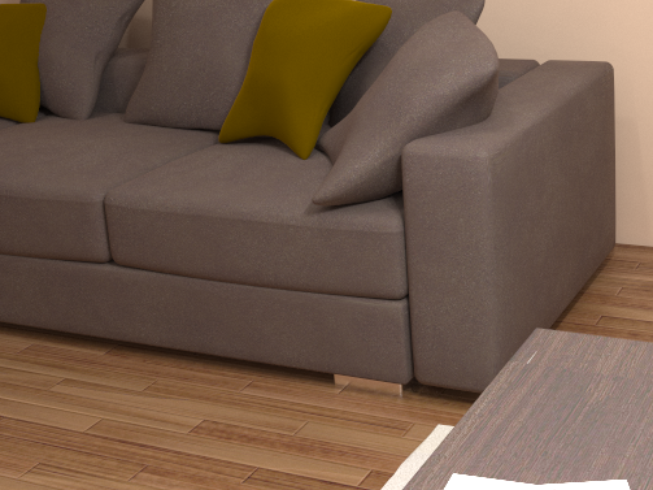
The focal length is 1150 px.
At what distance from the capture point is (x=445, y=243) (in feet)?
10.1

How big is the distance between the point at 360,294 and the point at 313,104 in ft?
2.39

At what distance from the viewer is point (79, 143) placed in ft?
13.4

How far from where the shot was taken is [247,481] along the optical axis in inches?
118

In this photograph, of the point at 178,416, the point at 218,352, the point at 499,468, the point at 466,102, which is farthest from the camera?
the point at 218,352

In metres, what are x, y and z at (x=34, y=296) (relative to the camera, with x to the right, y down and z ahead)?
(-0.95, 0.16, 3.89)

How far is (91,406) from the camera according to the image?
3476mm

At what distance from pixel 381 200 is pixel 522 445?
4.77 feet

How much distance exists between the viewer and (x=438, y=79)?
10.0ft

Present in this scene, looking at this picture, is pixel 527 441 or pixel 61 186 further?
pixel 61 186

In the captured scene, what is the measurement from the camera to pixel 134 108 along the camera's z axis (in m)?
4.42

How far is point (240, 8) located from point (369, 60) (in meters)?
0.60

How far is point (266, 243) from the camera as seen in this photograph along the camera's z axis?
3353 millimetres

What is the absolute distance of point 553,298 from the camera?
139 inches

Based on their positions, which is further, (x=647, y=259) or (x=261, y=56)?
(x=647, y=259)

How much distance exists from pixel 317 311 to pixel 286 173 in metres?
0.46

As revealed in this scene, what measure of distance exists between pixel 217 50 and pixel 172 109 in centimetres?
30

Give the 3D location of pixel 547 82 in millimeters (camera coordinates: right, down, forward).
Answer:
(715, -526, 3669)

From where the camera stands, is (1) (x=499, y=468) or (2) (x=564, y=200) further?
(2) (x=564, y=200)

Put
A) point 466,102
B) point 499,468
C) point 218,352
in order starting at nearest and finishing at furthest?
point 499,468, point 466,102, point 218,352

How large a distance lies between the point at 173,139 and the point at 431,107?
137 cm

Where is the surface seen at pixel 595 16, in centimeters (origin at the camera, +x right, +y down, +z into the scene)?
(99, -84, 413)

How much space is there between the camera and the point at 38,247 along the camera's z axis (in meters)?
3.80
